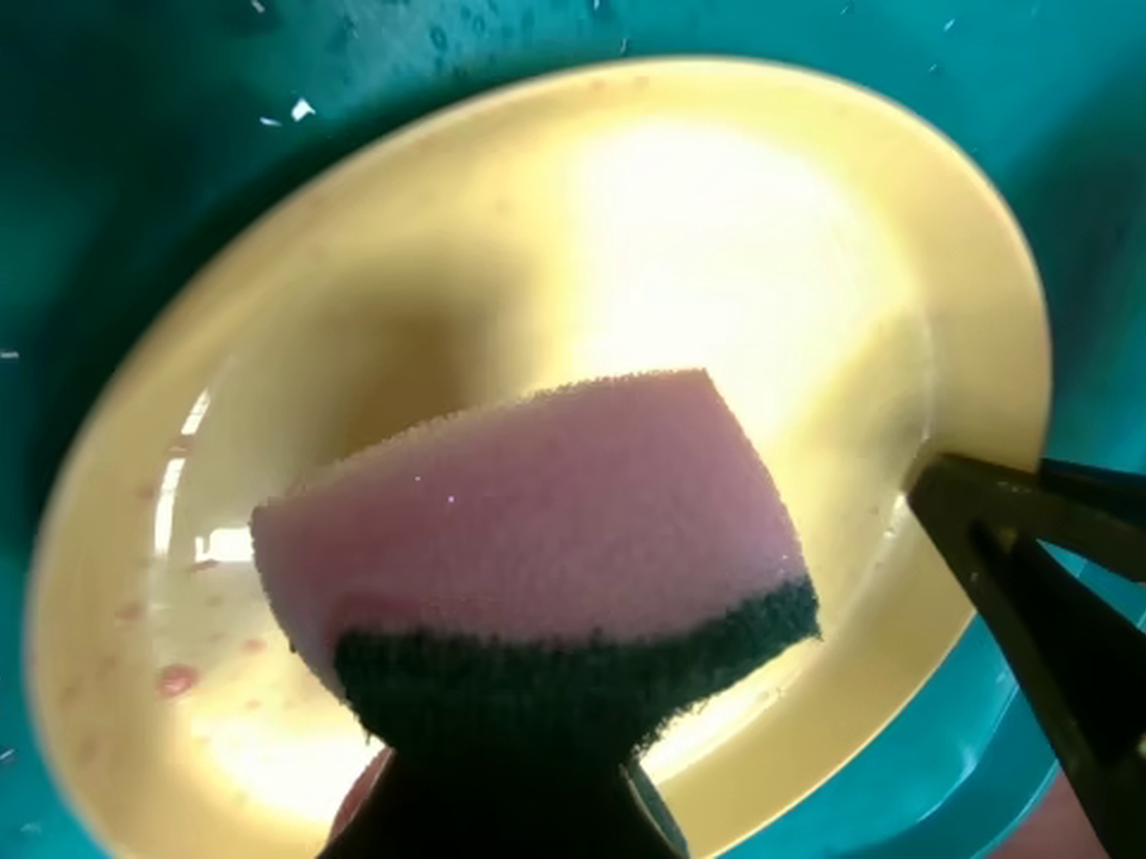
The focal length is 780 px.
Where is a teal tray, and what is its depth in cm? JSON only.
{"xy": [5, 153], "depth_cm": 9.7}
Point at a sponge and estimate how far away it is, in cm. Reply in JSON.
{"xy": [535, 576], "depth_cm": 7.0}
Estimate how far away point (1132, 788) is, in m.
0.140
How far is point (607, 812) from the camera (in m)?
0.060
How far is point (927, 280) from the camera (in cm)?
15.0
